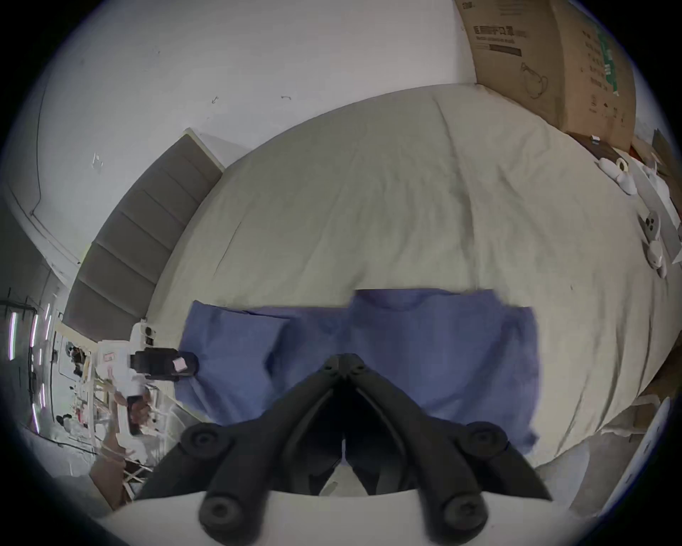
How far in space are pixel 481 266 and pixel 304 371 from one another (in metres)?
0.229

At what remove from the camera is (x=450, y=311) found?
0.586ft

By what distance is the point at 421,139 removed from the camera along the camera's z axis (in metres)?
0.356

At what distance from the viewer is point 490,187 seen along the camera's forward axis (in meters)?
0.233

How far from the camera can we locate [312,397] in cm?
6.5

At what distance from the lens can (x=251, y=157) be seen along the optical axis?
2.742 ft

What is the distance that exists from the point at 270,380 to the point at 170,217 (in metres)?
0.930

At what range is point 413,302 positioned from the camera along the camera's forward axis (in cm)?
20.2

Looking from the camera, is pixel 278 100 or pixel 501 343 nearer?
pixel 501 343

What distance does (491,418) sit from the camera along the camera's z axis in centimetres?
11.3

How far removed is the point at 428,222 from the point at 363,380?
23.2 cm

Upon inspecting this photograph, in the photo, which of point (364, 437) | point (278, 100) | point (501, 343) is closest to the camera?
point (364, 437)

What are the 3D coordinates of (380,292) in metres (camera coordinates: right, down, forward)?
(0.045, 0.021, 0.224)

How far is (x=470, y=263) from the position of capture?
198mm

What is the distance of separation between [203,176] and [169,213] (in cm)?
32.2

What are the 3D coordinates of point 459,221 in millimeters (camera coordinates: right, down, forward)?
(154, -67, 229)

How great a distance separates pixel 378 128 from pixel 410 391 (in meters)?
0.586

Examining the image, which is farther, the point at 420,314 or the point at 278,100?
the point at 278,100

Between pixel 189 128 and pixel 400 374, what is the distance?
1.452 metres

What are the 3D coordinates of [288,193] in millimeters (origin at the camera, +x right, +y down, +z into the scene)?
(-120, -184, 433)

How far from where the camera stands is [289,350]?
0.735 ft

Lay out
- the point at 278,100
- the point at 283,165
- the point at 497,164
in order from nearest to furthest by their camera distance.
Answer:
1. the point at 497,164
2. the point at 283,165
3. the point at 278,100

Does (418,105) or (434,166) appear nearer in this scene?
(434,166)
